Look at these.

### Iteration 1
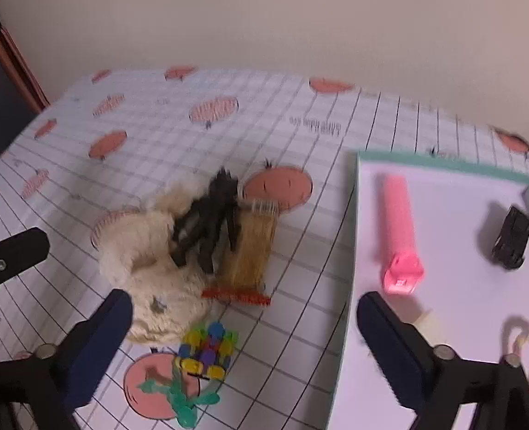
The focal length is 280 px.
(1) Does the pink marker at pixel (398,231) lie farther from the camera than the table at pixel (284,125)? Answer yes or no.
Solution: No.
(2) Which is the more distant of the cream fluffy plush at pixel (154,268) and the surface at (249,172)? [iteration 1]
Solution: The surface at (249,172).

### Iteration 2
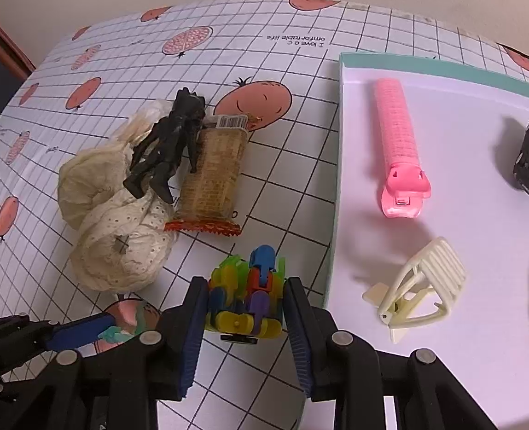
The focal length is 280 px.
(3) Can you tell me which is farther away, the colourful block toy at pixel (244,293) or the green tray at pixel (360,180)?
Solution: The green tray.
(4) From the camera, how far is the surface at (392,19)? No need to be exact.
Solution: 25 centimeters.
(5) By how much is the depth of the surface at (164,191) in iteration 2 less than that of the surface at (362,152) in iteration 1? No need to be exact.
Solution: 9 centimeters.
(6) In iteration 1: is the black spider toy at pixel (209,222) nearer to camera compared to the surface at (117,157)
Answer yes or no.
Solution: Yes.
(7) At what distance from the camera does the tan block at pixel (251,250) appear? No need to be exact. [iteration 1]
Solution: 23 centimeters.
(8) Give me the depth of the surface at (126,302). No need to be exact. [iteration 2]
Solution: 19 centimeters.
